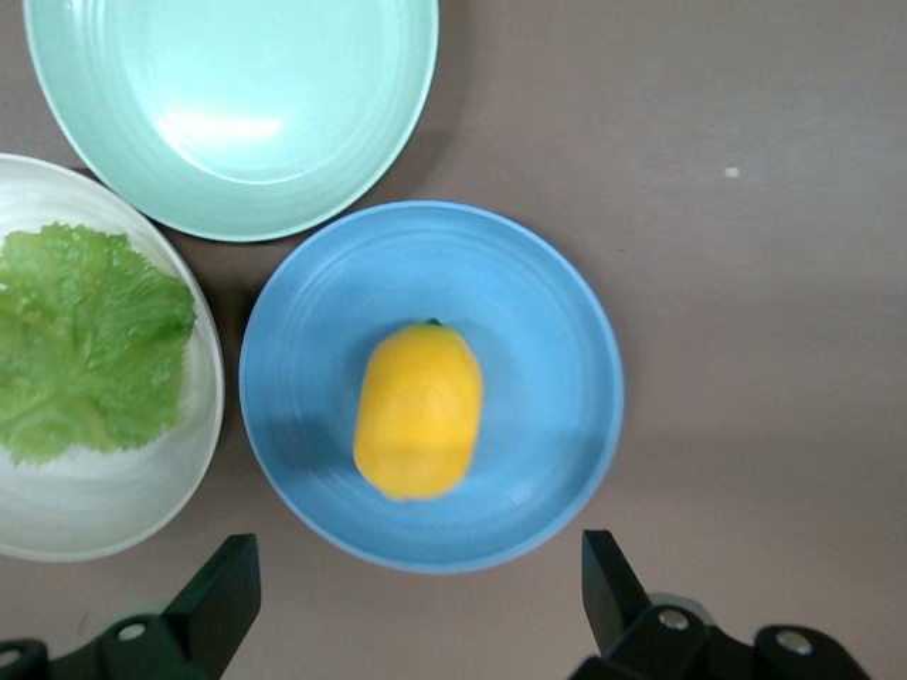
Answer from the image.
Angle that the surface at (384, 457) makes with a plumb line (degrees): 79°
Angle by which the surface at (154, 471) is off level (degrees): 27°
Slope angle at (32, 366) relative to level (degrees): 10°
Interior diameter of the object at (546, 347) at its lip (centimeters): 19.0 centimeters
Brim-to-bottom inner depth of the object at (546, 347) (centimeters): 2.0 centimeters
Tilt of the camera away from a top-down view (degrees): 12°
